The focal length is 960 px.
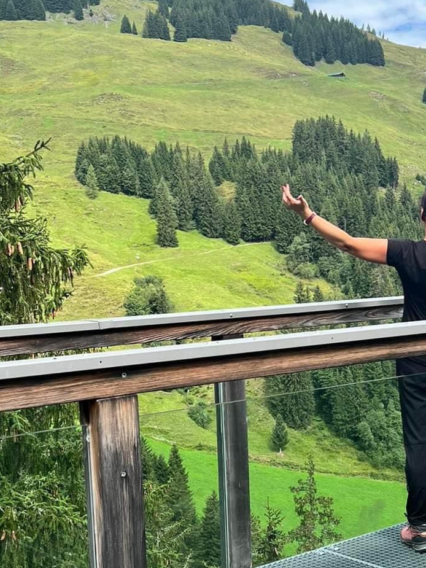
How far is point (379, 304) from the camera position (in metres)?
4.88

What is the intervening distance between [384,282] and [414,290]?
2859 inches

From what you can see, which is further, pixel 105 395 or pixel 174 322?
pixel 174 322

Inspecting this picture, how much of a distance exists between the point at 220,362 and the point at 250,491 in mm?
1293

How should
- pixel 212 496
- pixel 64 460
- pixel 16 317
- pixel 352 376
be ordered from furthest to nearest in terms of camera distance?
1. pixel 16 317
2. pixel 212 496
3. pixel 352 376
4. pixel 64 460

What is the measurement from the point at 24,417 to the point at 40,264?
5.54m

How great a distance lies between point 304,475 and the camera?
3184 millimetres

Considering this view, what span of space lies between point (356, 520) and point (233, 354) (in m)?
1.35

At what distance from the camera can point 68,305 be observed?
3004 inches

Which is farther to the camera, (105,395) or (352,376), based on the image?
(352,376)

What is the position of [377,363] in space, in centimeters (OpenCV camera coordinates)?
(50, 24, 288)

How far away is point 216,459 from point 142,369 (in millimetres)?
1064

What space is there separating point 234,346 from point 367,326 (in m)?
0.52

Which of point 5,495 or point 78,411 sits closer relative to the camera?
point 78,411

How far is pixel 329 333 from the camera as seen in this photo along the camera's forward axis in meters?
2.66

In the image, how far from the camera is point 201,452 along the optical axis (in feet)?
9.97

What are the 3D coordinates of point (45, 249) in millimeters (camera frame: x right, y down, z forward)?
(-1571, -312, 9219)

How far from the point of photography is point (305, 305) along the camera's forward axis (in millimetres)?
4518

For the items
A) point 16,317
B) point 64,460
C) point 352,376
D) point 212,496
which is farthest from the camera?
point 16,317

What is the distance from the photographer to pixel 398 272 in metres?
4.21

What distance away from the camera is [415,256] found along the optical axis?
4.03 metres

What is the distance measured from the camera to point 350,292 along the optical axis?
244 ft

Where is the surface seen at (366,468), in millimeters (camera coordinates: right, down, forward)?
(523, 629, 3231)
